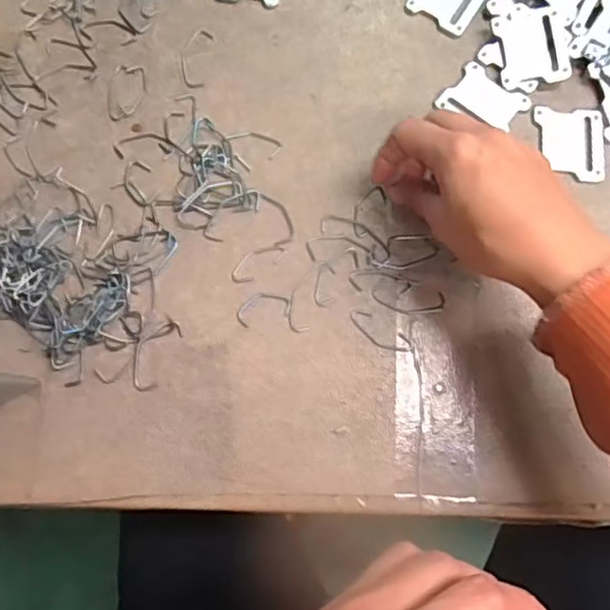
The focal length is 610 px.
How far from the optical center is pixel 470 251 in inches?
12.02

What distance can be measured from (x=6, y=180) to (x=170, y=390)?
6.76 inches

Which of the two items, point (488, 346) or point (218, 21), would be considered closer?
point (488, 346)

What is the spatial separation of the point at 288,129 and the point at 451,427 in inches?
8.26

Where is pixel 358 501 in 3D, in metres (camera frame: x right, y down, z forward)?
(0.030, 0.108, 0.340)

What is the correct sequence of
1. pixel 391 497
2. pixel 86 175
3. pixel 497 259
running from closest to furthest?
1. pixel 497 259
2. pixel 391 497
3. pixel 86 175

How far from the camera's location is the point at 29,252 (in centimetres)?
36.3

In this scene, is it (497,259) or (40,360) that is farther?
(40,360)

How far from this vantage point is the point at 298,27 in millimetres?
414

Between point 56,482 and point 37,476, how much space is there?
0.038ft

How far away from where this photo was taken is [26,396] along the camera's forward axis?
34.6cm

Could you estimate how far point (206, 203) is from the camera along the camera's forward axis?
37.9cm

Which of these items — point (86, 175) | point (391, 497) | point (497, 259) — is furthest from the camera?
point (86, 175)

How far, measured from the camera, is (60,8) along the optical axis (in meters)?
0.410

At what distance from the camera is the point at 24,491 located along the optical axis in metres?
0.334

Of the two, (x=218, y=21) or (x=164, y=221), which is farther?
(x=218, y=21)

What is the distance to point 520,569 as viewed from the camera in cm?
43.4

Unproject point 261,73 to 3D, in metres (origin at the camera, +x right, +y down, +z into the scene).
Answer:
(-0.029, -0.154, 0.406)

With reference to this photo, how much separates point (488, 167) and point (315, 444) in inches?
6.84

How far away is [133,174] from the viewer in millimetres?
383

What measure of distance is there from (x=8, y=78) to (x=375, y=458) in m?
0.337

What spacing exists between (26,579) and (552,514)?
950 mm

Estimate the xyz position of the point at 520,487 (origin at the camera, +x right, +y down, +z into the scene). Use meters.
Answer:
(0.120, 0.102, 0.348)
